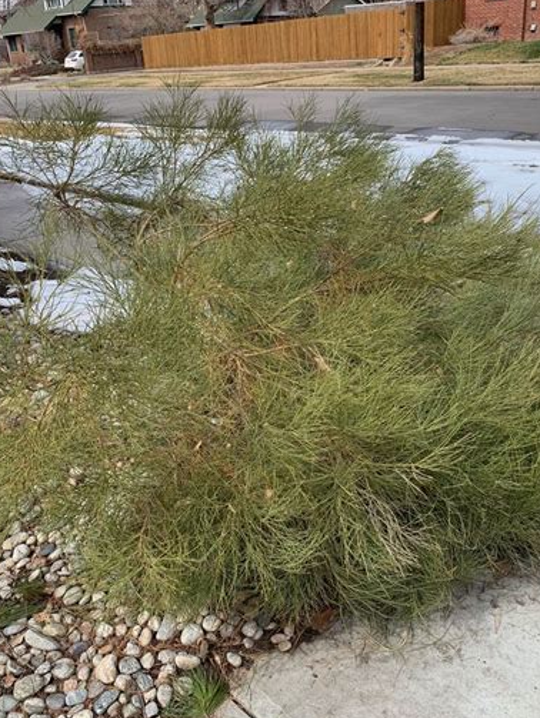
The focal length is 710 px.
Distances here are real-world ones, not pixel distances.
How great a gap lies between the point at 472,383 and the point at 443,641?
0.77 metres

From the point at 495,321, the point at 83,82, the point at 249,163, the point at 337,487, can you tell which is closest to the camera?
the point at 337,487

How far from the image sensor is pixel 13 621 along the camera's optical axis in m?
2.25

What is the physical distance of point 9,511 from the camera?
2.14 metres

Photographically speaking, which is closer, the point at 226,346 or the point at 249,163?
the point at 226,346

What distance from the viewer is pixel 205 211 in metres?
2.96

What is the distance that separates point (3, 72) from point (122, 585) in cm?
5298

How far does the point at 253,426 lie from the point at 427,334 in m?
0.88

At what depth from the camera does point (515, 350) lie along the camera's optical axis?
2.49 m

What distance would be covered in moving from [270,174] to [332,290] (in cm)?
72

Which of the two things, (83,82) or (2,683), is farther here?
(83,82)

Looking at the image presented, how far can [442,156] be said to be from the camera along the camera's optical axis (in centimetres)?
360

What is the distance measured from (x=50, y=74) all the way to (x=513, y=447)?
1951 inches

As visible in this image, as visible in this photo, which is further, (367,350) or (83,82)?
(83,82)

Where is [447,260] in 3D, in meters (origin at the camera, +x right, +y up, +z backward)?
(0.67, 0.37, -2.68)

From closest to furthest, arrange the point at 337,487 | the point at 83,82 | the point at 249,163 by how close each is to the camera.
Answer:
the point at 337,487 → the point at 249,163 → the point at 83,82

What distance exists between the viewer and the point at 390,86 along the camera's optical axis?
61.0ft

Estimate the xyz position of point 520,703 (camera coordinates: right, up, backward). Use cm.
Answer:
(67, -91, -188)

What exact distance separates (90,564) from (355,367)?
3.16ft

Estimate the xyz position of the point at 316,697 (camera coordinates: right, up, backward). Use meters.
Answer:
(0.13, -0.93, -1.95)

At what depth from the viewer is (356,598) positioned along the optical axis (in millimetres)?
2108

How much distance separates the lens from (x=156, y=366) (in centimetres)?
206

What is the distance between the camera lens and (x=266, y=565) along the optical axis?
2.00 metres
